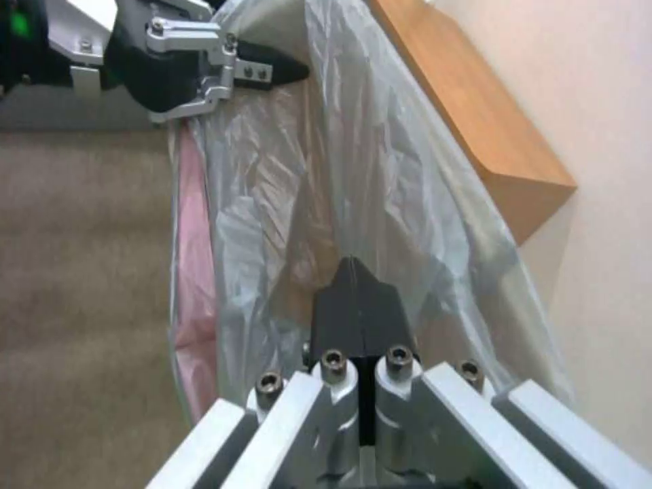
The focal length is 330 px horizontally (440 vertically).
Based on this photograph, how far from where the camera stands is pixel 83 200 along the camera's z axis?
0.70 m

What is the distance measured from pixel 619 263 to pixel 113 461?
2.886 ft

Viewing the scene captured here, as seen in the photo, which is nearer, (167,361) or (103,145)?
(167,361)

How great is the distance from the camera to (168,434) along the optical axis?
566mm

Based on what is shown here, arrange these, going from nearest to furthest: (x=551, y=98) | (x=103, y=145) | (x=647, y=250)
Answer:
(x=647, y=250) < (x=551, y=98) < (x=103, y=145)

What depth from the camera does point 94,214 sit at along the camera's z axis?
696mm

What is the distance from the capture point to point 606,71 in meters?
0.56

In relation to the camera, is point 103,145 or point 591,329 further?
point 103,145

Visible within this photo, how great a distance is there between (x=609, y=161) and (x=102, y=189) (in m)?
1.00

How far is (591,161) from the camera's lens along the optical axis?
585mm

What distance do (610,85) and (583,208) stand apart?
0.16m

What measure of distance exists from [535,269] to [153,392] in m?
0.76

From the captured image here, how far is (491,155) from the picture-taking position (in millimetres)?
457

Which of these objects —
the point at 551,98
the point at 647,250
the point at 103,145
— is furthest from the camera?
the point at 103,145

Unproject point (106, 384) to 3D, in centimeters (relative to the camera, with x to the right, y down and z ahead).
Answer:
(-38.3, 18.1, 56.8)

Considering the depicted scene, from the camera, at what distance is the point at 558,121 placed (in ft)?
2.04

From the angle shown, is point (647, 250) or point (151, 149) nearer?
point (647, 250)

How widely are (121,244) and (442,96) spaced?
2.152ft

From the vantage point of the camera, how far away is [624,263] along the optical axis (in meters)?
0.56

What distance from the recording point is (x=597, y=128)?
57.4 cm

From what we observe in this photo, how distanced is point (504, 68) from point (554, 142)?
0.16 metres

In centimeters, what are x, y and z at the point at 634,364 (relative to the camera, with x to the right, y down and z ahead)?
(52.3, 15.2, 55.2)

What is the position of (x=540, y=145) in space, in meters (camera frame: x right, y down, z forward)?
(0.403, -0.142, 0.614)
